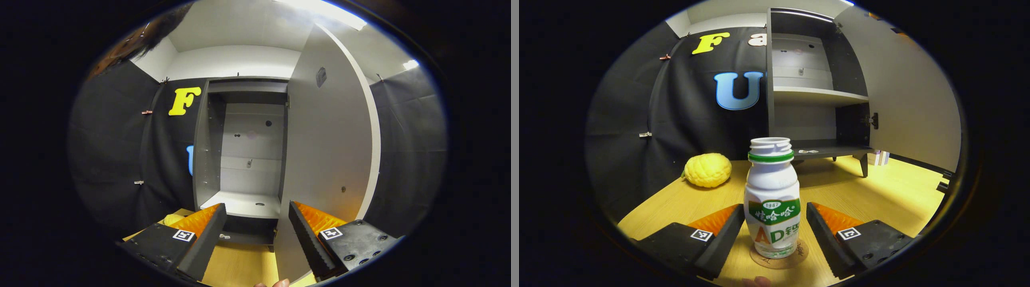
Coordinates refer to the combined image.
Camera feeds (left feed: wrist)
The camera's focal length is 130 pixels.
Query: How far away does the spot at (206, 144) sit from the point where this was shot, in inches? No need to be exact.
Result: approximately 21 in
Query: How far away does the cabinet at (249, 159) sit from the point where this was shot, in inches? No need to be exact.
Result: approximately 31 in
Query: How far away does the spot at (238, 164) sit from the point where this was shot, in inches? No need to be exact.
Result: approximately 31 in
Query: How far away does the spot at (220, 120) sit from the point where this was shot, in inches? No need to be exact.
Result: approximately 28 in
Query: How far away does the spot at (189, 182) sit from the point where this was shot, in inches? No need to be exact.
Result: approximately 33 in
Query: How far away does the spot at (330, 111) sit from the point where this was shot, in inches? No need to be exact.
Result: approximately 6 in
